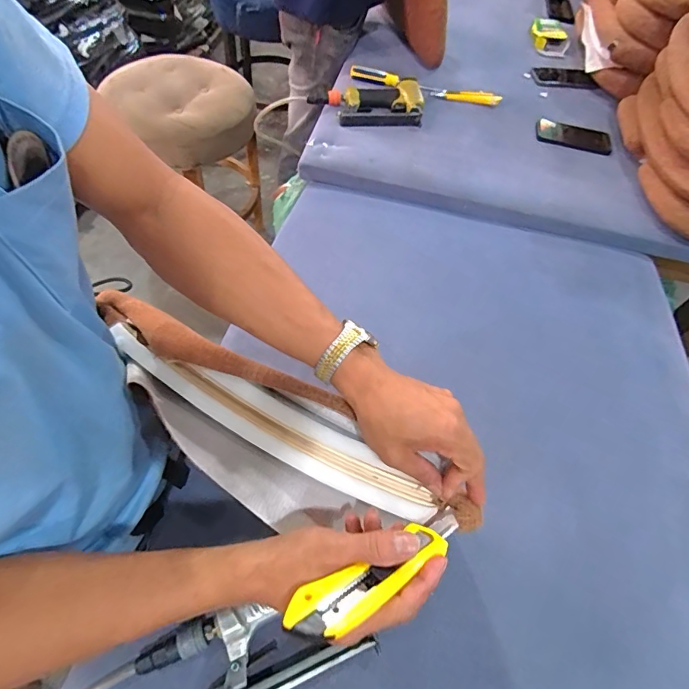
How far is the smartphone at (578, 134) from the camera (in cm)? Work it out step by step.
Edges: (535, 128), (611, 145)
Actual size across the line of sight ≈ 17.8 cm
Size in the image = √((611 − 535)² + (145 − 128)²) = 78 px
Focal length ≈ 440 px
Depth = focal length × actual size / size in the image = 440 × 17.8 / 78 = 100.4 cm
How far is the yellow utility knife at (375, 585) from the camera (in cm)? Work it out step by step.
Edges: (283, 628), (449, 532)
Actual size across the line of sight ≈ 13.9 cm
Size in the image = √((449 − 283)² + (628 − 532)²) = 192 px
Depth = focal length × actual size / size in the image = 440 × 13.9 / 192 = 31.9 cm
